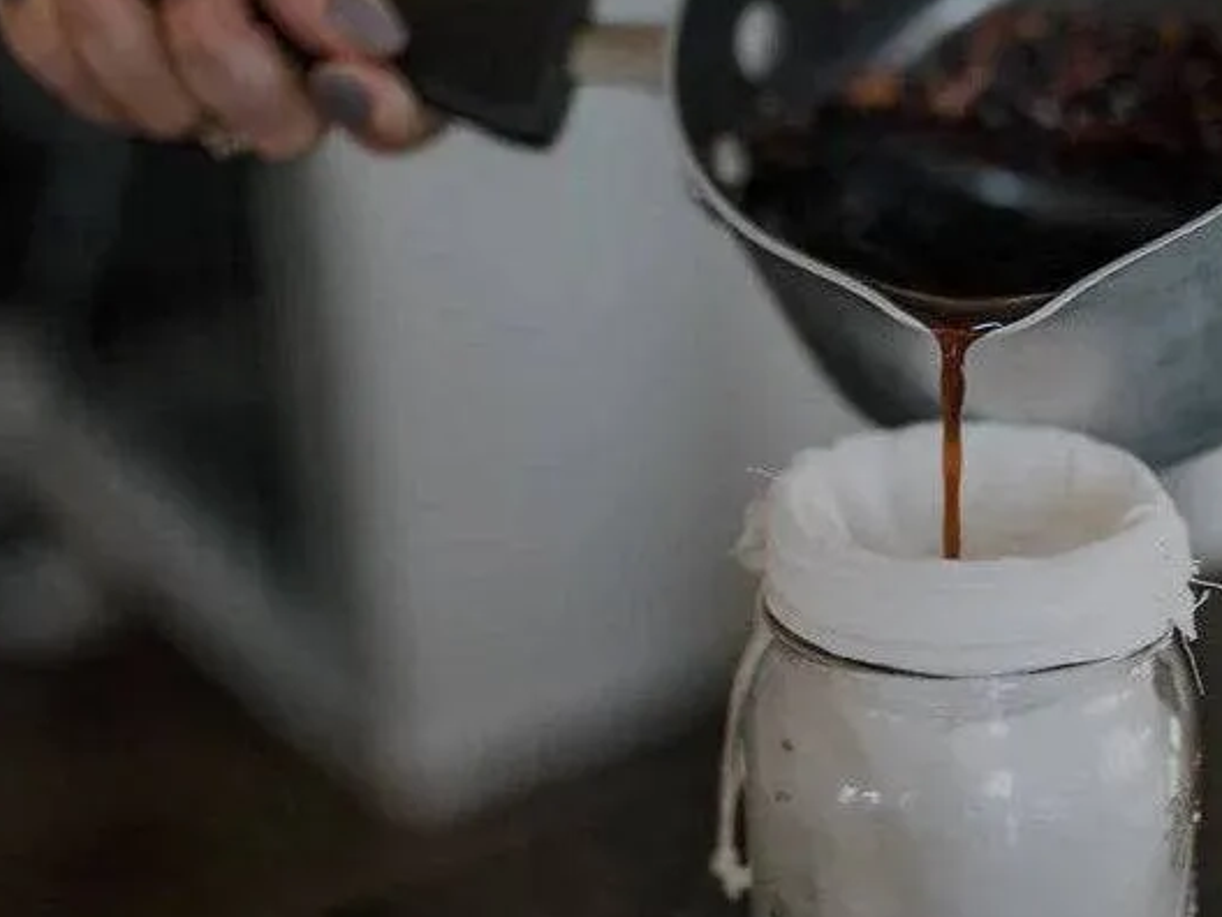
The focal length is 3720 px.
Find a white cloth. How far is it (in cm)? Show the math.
Pixel: (1012, 568)
Endpoints: (739, 545), (1193, 563)
Size in the image = sqrt((1193 - 739)^2 + (563 - 545)^2) = 454 px
Actual size ≈ 9.0 cm
Distance = focal length * actual size / size in the image = 3720 * 9.0 / 454 = 73.7 cm
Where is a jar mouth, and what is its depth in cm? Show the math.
Pixel: (982, 675)
Endpoints: (769, 633), (1181, 642)
Size in the image = sqrt((1181 - 769)^2 + (642 - 633)^2) = 412 px
Actual size ≈ 8.2 cm
Distance = focal length * actual size / size in the image = 3720 * 8.2 / 412 = 74.0 cm
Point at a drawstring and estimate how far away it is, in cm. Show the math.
Pixel: (737, 763)
Endpoints: (725, 892), (760, 593)
Size in the image = sqrt((760 - 725)^2 + (892 - 593)^2) = 301 px
Actual size ≈ 6.5 cm
Distance = focal length * actual size / size in the image = 3720 * 6.5 / 301 = 80.3 cm
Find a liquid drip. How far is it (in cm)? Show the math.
Pixel: (952, 429)
Endpoints: (952, 559), (954, 323)
Size in the image = sqrt((954 - 952)^2 + (559 - 323)^2) = 236 px
Actual size ≈ 4.9 cm
Distance = focal length * actual size / size in the image = 3720 * 4.9 / 236 = 77.2 cm
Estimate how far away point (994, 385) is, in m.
0.81
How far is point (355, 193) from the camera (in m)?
1.15
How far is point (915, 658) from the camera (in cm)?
72.1
